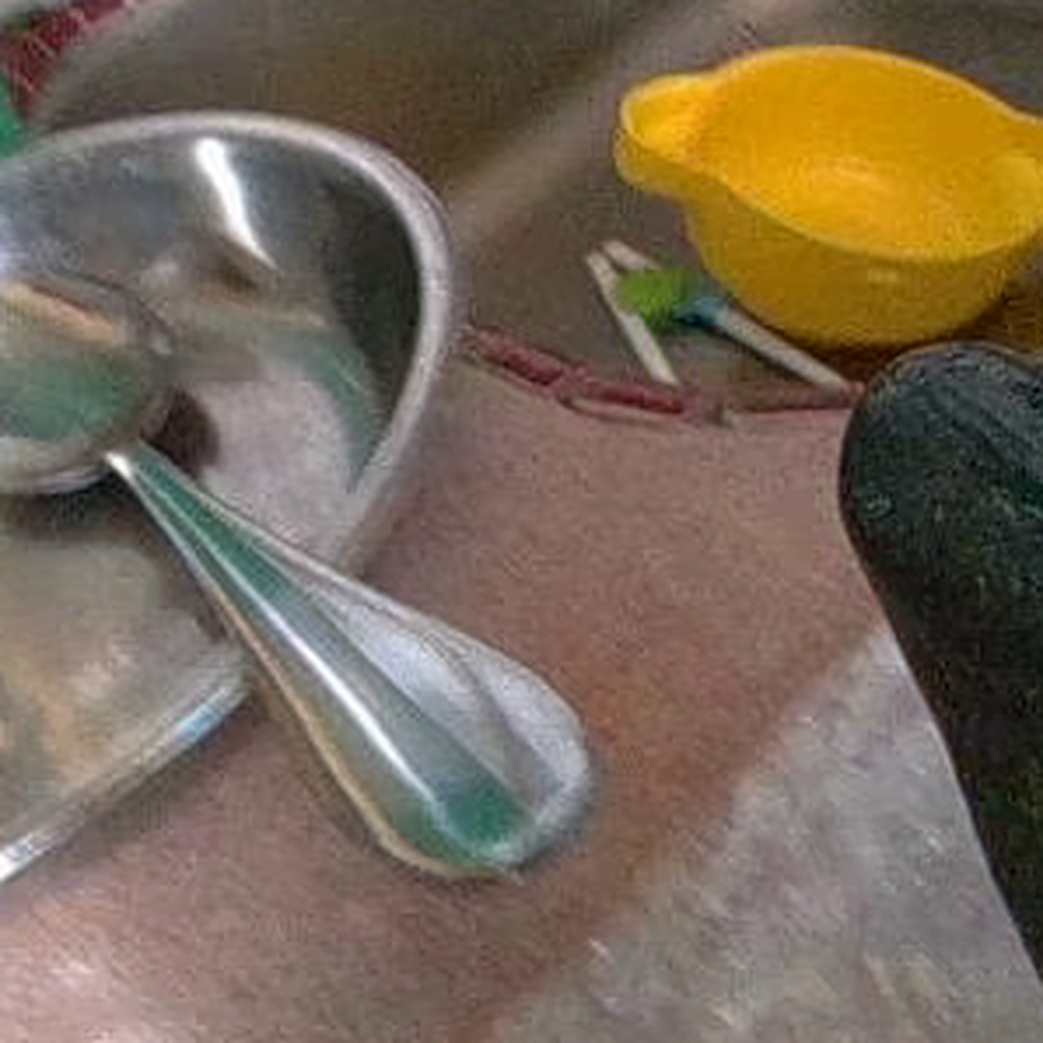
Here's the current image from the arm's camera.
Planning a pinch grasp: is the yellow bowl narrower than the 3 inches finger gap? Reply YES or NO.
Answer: NO
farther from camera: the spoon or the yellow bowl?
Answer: the yellow bowl
